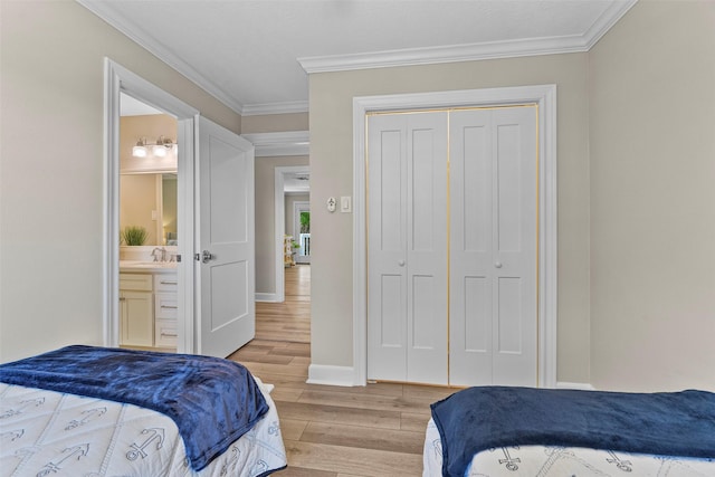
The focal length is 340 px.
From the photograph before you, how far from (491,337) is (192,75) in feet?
10.1

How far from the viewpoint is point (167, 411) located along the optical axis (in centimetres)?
107

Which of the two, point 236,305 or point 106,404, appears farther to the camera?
point 236,305

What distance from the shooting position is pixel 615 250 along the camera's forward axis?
1.98 meters

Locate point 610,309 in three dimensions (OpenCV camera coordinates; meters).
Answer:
(1.54, 0.44, 2.05)

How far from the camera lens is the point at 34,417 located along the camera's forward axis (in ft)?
3.37

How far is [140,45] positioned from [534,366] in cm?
346

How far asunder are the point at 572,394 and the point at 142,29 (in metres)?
2.96

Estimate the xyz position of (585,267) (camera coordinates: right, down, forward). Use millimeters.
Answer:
(1549, 197, 2277)

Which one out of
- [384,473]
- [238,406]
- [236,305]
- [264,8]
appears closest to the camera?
[238,406]

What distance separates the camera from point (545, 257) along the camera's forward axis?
7.62 feet

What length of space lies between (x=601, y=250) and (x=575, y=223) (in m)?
0.25

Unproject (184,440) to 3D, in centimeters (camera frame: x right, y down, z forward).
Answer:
(-54, 64, 106)

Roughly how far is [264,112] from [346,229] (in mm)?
1810

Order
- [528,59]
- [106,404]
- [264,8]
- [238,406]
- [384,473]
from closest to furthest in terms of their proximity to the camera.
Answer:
[106,404] → [238,406] → [384,473] → [264,8] → [528,59]

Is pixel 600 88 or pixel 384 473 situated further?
pixel 600 88

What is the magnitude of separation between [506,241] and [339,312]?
4.38 ft

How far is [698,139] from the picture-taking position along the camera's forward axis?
142 cm

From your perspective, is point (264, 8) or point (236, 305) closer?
point (264, 8)

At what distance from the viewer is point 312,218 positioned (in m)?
2.59

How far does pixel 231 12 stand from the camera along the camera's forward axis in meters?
1.97

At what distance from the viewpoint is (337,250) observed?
101 inches

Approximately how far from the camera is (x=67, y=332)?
1.76 meters
